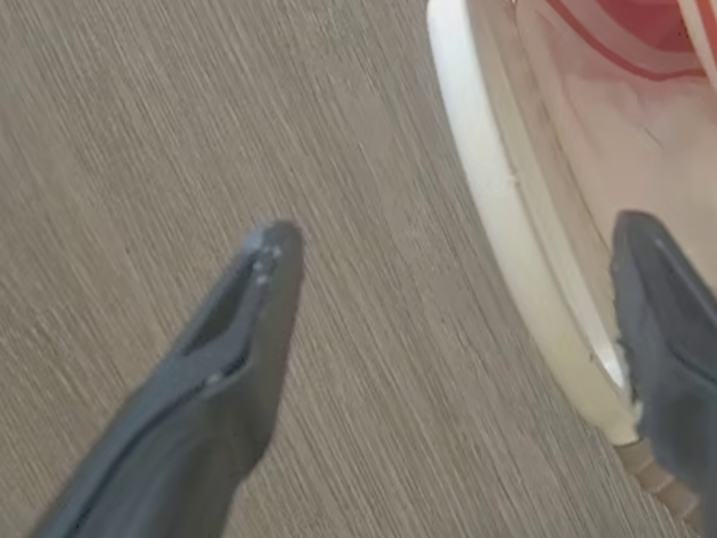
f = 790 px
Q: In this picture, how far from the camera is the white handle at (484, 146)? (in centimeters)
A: Maybe 15.1 centimeters.
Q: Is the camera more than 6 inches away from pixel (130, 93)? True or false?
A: True
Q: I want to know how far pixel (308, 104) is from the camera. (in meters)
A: 0.335 meters from the camera.
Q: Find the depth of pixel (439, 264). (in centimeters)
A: Pixel (439, 264) sits about 34.5 centimeters away.
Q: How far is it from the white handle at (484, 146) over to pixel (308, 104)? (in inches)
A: Roughly 7.7 inches in a straight line.
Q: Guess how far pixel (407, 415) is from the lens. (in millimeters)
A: About 365 millimeters.
